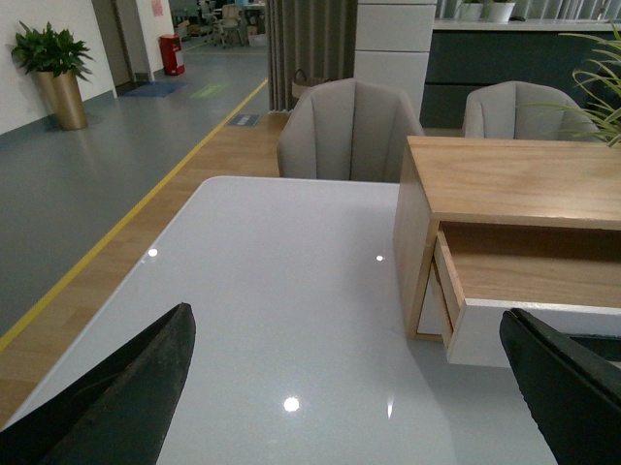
**Is the drawer at (x=559, y=273) less than 30cm from where the fingers end?**
No.

